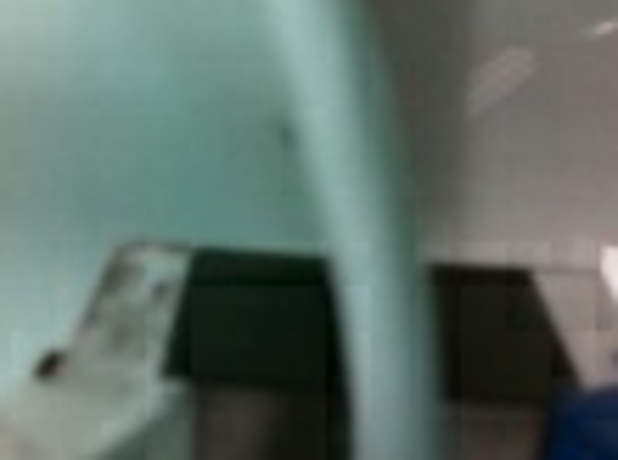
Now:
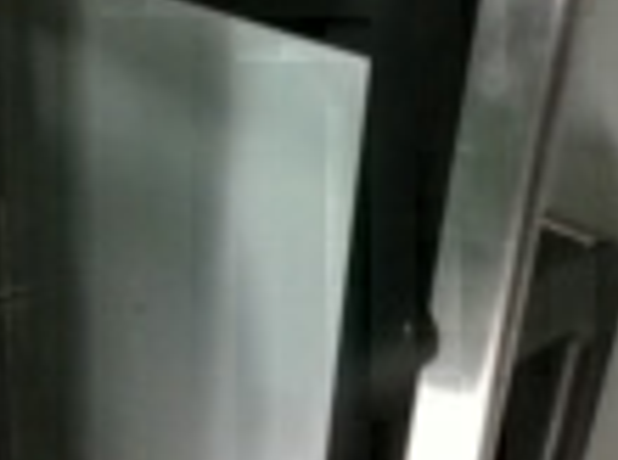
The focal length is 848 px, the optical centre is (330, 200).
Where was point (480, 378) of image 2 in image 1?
out of view
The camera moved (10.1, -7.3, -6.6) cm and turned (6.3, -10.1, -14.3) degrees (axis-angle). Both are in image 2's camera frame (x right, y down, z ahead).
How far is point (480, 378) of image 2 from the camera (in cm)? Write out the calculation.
Same point in image 1: out of view, so can't triangulate
Depth ≈ 12.0 cm
